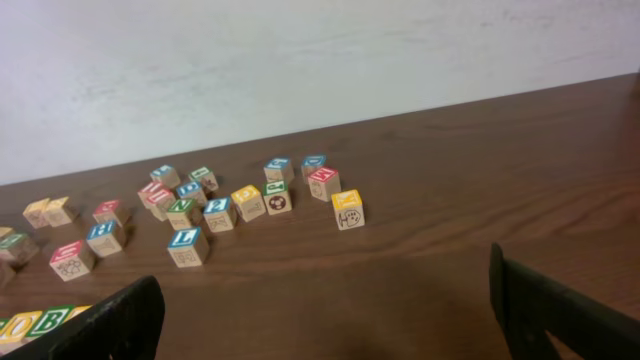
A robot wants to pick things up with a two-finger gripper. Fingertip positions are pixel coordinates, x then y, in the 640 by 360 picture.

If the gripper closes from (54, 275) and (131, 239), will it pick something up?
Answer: Yes

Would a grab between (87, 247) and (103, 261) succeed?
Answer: Yes

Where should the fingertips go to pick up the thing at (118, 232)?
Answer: [[58, 281], [129, 231]]

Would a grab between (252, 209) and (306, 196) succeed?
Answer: No

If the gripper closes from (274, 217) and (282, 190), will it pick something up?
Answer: Yes

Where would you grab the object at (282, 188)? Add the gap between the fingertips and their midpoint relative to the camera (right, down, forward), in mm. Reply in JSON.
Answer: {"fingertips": [[267, 222], [296, 187]], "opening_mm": 75, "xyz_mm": [-44, 33, 419]}

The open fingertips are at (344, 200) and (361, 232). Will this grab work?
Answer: Yes

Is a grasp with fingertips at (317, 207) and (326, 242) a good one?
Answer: No

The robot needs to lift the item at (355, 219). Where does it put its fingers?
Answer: [[327, 219], [371, 211]]

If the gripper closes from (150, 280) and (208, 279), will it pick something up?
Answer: No

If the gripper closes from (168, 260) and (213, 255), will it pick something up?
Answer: Yes

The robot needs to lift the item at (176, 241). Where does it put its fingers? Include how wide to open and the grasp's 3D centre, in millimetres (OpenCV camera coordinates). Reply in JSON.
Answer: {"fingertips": [[163, 258], [219, 254]], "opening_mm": 69, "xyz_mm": [-142, 88, 365]}

